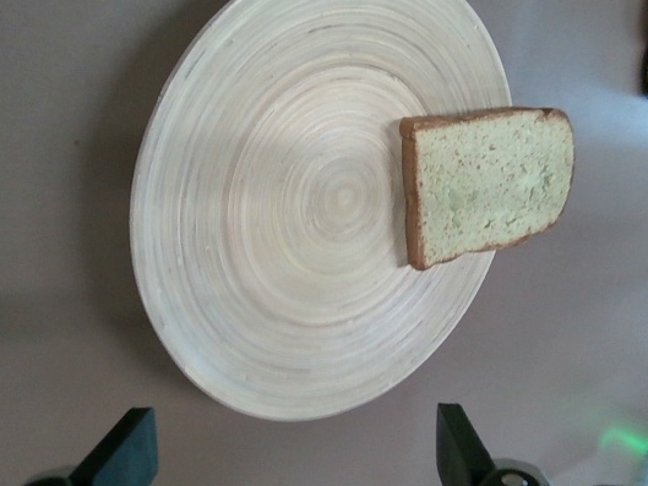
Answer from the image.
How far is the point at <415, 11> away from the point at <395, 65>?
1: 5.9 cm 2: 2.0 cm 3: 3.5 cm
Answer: 3
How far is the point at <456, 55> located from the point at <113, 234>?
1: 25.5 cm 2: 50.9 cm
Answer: 1
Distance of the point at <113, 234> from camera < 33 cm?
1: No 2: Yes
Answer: 2
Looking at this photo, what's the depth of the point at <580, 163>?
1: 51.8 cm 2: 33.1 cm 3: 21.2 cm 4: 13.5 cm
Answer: 1
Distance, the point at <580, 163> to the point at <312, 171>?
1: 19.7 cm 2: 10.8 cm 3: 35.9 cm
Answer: 3
